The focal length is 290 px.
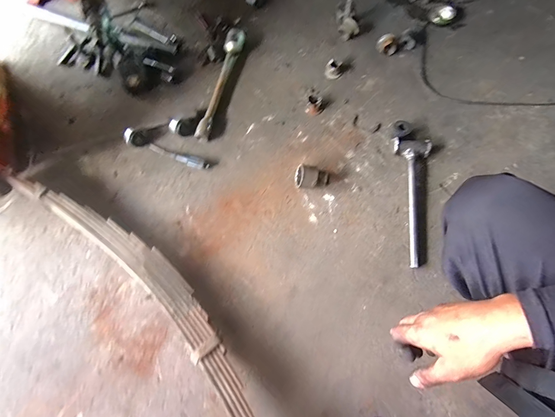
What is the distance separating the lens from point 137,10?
1076mm

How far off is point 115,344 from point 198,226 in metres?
0.343

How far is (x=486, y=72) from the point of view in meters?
0.936

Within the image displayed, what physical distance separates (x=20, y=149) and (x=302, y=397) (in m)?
1.055

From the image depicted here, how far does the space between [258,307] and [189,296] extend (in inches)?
6.59

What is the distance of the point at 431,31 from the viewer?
3.375 feet

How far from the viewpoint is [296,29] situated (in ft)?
3.372

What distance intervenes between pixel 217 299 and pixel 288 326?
186mm

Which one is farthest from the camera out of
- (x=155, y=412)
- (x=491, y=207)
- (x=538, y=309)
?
(x=155, y=412)

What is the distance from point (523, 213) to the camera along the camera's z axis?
38.8 centimetres

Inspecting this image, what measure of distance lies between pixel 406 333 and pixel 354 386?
328 millimetres

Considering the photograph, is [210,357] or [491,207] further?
[210,357]

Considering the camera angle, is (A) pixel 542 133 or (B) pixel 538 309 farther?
(A) pixel 542 133

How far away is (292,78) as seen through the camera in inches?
37.76

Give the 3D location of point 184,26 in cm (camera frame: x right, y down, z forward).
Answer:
(-32.5, -63.8, 102.7)

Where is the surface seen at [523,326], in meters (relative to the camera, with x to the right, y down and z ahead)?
(0.268, 0.128, 0.320)

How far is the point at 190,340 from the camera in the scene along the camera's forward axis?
62.2 cm

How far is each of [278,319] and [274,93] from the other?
0.696 metres

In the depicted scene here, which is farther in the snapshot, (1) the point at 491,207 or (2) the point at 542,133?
(2) the point at 542,133

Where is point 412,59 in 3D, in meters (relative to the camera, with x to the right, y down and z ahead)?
(0.443, -0.488, 0.964)

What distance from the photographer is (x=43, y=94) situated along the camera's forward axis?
94.9cm

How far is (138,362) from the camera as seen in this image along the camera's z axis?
69.9cm

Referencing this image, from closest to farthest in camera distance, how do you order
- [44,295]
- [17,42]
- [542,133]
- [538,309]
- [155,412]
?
[538,309]
[155,412]
[44,295]
[542,133]
[17,42]
